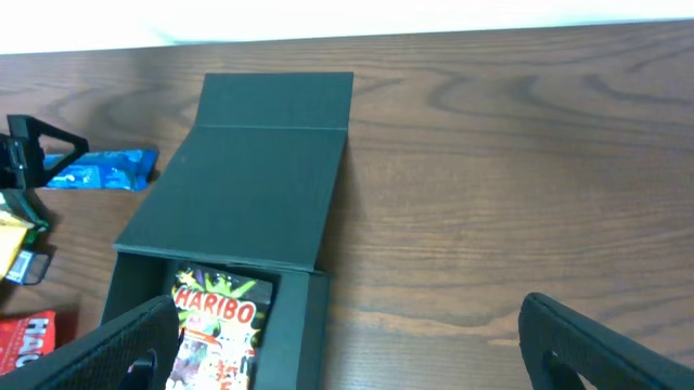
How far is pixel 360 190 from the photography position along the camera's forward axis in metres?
0.396

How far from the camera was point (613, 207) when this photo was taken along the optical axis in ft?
1.139

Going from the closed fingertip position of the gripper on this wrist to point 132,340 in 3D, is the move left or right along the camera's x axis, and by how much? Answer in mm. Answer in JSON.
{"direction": "left", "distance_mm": 48}

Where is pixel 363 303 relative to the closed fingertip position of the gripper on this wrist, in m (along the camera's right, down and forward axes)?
(0.021, 0.080, 0.270)

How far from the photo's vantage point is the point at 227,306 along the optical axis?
369 millimetres

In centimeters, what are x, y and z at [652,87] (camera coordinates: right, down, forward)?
(32.8, -11.3, 37.1)

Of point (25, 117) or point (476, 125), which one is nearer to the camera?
point (25, 117)

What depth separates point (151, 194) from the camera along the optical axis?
14.96 inches

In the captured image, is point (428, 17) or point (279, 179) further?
point (428, 17)

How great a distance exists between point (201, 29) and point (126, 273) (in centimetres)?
33.0

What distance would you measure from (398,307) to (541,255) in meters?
0.151

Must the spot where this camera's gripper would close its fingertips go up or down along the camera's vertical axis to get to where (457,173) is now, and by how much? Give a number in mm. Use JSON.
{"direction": "up", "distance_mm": 56}

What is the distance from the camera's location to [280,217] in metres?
0.342

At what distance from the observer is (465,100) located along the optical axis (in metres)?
0.402

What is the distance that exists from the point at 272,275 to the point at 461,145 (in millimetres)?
253

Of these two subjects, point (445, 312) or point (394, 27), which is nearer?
point (445, 312)

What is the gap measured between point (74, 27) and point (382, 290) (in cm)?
54.9

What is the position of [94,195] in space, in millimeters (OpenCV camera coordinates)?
(-323, 3, 453)

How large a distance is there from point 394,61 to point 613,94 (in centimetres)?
24.2

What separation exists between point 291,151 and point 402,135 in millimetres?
129

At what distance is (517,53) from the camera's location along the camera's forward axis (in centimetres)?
40.6

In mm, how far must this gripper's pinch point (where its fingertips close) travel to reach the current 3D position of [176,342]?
48

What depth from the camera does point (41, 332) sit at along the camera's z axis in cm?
39.1

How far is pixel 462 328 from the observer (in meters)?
0.342

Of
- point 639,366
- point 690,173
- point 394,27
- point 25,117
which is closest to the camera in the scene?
point 639,366

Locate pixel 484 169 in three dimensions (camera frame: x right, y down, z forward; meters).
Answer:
(0.152, -0.026, 0.379)

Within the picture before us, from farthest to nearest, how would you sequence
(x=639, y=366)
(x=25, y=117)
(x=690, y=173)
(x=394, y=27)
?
(x=394, y=27)
(x=690, y=173)
(x=25, y=117)
(x=639, y=366)
